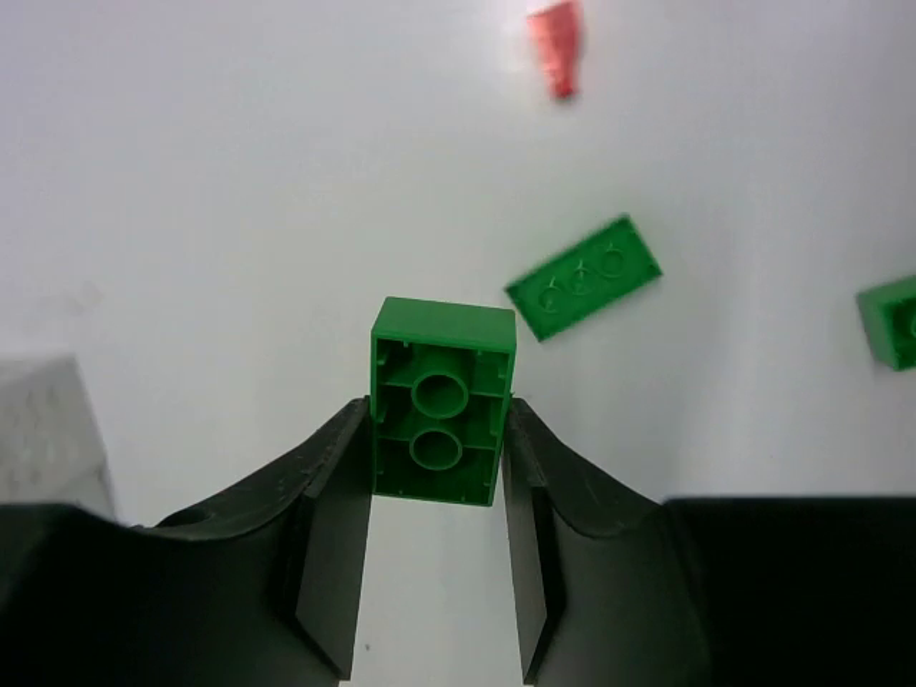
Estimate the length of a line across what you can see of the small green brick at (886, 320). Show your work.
Actual size ≈ 3.4 cm
Edges: (886, 284), (886, 364)
Size in the image = 364 − 284 = 80 px
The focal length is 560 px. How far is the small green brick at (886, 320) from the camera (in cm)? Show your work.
Distance from the camera = focal length × actual size / size in the image = 560 × 3.4 / 80 = 23.8 cm
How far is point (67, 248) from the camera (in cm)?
32.5
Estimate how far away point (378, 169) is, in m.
0.27
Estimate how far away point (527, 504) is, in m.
0.09
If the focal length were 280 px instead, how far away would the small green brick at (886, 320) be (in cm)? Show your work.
Distance from the camera = focal length × actual size / size in the image = 280 × 3.4 / 80 = 11.9 cm
